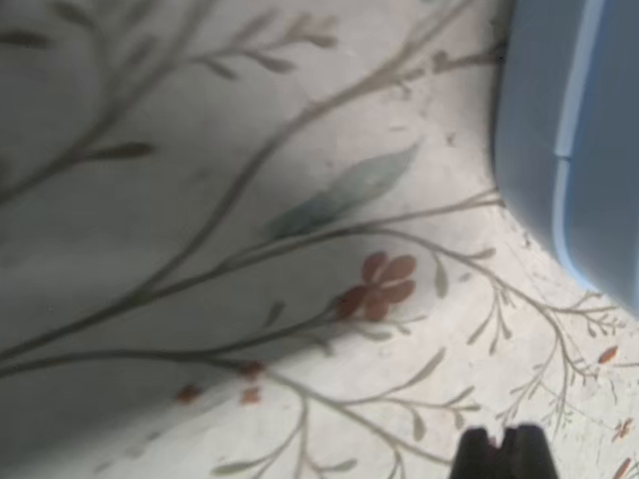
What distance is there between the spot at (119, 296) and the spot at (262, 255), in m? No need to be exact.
0.02
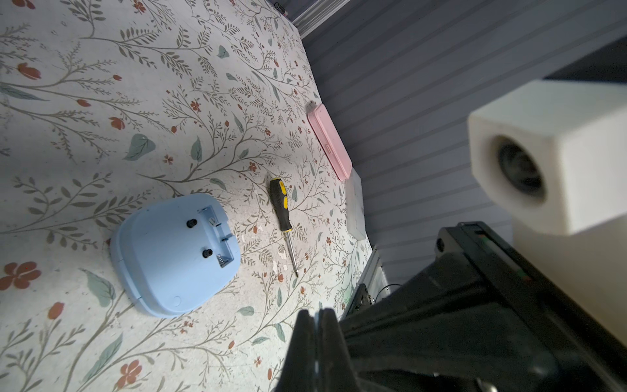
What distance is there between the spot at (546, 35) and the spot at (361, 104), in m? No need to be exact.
0.42
